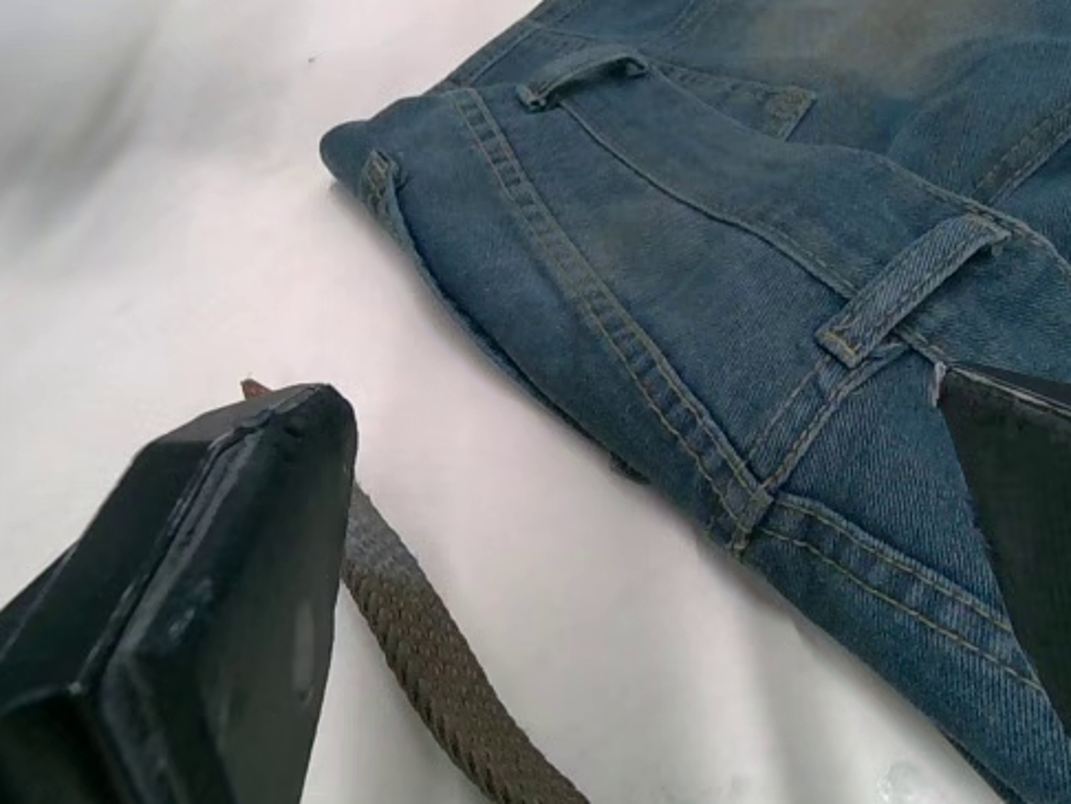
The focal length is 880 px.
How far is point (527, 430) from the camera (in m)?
0.239
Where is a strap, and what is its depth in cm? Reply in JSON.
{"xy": [437, 668], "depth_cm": 19.5}
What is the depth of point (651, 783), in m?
0.174
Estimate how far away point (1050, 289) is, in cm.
21.7
